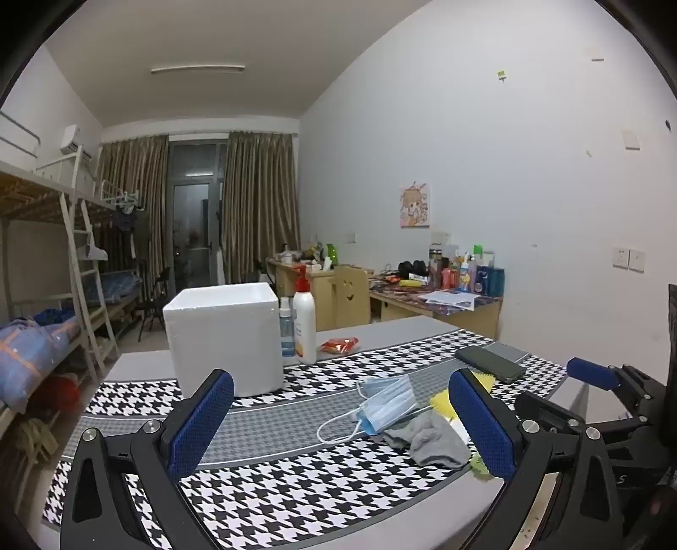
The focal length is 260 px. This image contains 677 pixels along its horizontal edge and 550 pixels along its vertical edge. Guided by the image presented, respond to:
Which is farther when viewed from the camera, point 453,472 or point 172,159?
point 172,159

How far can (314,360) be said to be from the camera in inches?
20.29

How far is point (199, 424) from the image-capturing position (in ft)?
0.25

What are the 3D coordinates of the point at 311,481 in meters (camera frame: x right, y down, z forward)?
(-0.032, 0.201, 0.228)

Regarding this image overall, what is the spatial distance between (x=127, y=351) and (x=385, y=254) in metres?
2.69

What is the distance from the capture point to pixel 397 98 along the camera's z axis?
1.66 metres

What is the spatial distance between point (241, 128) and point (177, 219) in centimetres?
172.6

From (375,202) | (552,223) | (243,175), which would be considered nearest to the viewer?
(552,223)

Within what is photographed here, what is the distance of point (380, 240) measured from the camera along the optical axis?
214.1cm

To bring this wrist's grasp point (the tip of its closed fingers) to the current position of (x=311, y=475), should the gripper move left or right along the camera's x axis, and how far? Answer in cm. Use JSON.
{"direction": "left", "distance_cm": 3.2}

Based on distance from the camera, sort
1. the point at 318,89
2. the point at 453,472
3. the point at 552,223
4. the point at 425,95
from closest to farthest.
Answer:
the point at 453,472 → the point at 552,223 → the point at 425,95 → the point at 318,89

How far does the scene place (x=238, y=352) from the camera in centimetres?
36.2

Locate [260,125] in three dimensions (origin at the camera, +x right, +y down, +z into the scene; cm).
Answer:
(-127.9, -269.2, 338.5)

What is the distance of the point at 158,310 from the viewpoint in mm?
2530

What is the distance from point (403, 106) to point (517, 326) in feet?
5.80

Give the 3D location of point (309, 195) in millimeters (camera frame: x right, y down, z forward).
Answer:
(-438, -1401, 3478)

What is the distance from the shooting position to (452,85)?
1177 mm

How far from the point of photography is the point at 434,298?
1.09 metres

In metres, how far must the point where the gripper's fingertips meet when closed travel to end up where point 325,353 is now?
0.45

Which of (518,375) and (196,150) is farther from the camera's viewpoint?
(196,150)

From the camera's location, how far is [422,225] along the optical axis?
168.6 centimetres

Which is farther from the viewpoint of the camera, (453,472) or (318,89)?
(318,89)

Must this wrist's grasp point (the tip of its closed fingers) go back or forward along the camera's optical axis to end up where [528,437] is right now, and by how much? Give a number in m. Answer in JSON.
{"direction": "back", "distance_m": 0.073}

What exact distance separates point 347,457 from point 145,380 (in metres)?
0.41

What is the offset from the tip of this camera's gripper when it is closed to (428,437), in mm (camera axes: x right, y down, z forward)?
(104, 135, 133)

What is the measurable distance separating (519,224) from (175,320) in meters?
1.40

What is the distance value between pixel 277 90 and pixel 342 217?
7.044 feet
